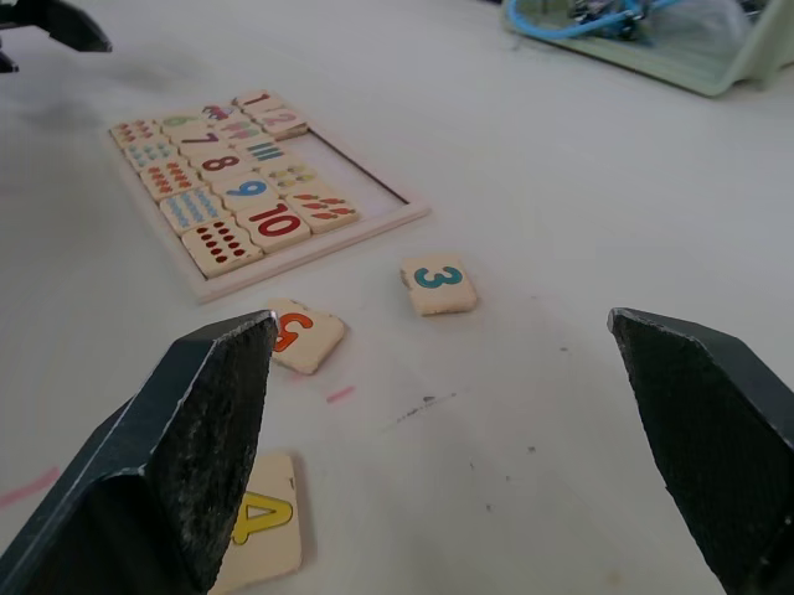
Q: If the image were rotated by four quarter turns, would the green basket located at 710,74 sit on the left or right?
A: Right.
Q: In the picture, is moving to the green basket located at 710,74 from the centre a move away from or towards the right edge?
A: Towards.
